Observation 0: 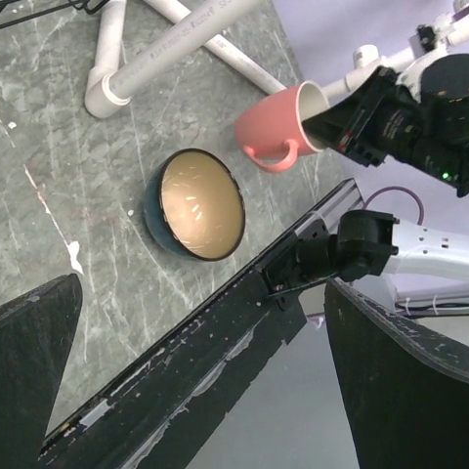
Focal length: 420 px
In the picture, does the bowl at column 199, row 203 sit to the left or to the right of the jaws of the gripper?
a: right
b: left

b: left

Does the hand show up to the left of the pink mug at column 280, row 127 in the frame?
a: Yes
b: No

a: Yes

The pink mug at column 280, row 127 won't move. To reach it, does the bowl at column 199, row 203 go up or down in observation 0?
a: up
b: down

a: up

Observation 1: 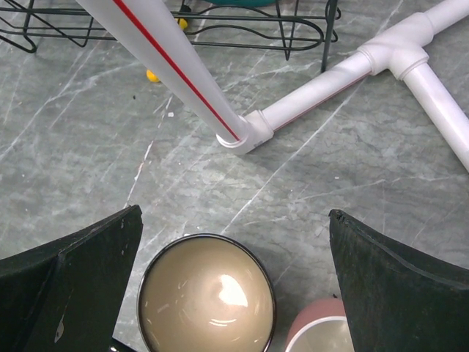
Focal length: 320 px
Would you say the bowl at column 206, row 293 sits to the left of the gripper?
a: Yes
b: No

a: Yes

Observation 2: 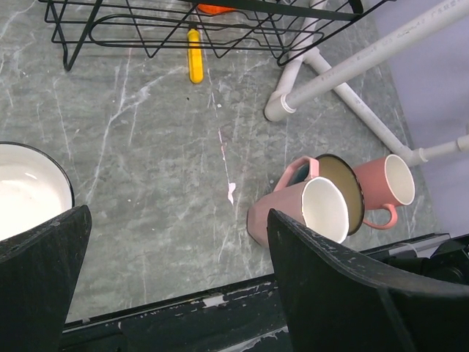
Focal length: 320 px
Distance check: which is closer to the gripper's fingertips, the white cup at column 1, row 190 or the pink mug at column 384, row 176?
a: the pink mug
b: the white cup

b: the white cup

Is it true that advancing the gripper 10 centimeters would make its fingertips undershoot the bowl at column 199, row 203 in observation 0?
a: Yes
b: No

a: Yes

